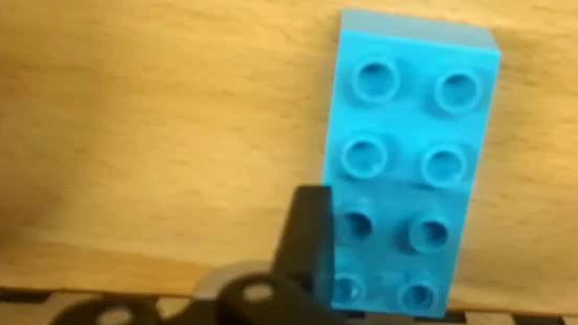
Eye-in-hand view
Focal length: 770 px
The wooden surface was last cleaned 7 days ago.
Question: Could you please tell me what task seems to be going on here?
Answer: The gripper seems to be reaching for a blue toy brick.

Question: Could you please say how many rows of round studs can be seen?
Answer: Four rows

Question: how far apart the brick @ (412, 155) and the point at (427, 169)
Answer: roughly 0.4 cm

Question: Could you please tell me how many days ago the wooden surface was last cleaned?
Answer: The wooden surface was last cleaned 7 days ago.

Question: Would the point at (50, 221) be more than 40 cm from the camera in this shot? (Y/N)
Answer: N

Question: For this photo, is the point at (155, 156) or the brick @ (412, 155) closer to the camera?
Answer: The brick @ (412, 155).

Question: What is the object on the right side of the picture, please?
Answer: A toy building brick

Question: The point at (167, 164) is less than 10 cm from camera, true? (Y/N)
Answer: N

